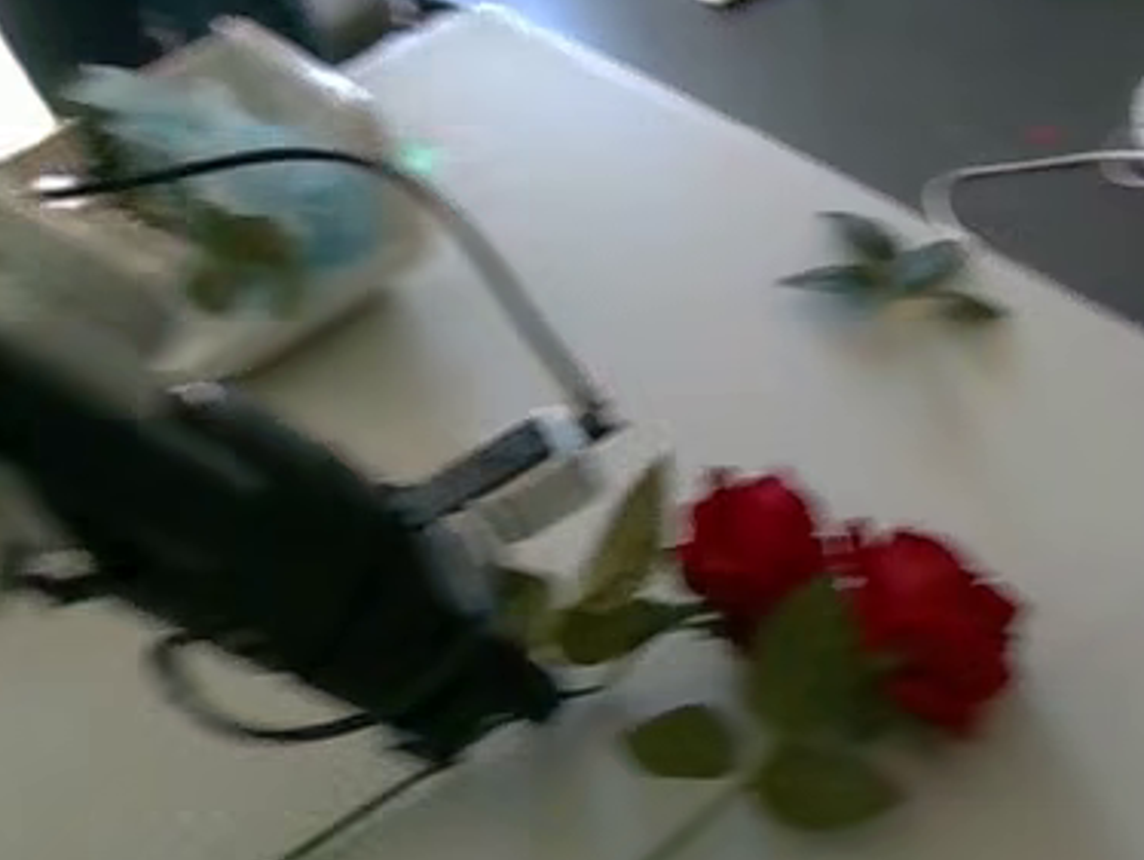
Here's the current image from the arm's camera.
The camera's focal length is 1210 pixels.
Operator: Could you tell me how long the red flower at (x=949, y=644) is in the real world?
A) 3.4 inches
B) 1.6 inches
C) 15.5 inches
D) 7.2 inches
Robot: A) 3.4 inches
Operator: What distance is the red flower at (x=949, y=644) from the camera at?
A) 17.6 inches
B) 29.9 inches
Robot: A) 17.6 inches
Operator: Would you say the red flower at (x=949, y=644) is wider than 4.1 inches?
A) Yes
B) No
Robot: B) No
